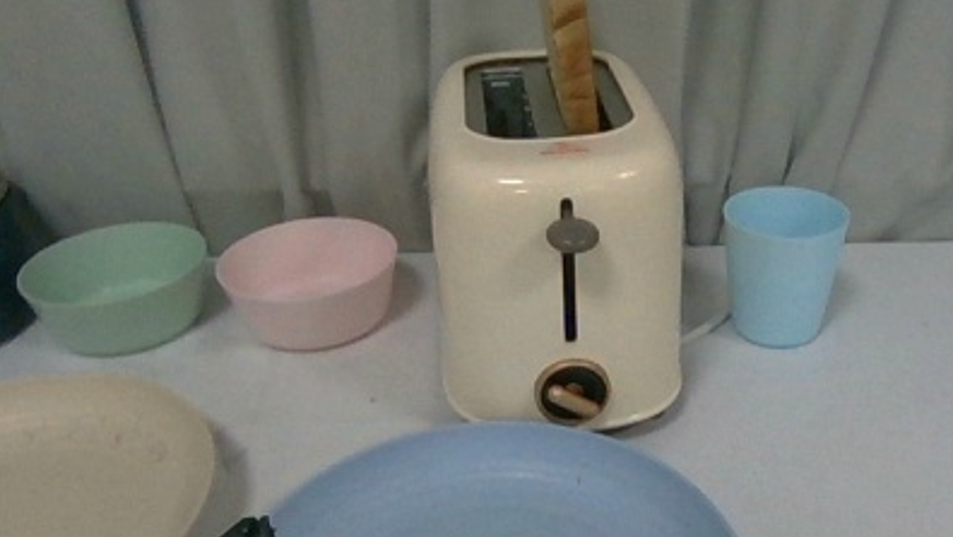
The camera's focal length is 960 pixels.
Which object is physically narrower, the toaster or the light blue cup?
Answer:
light blue cup
which way does the light blue cup need to move to get to the toaster? left or right?
Answer:
left
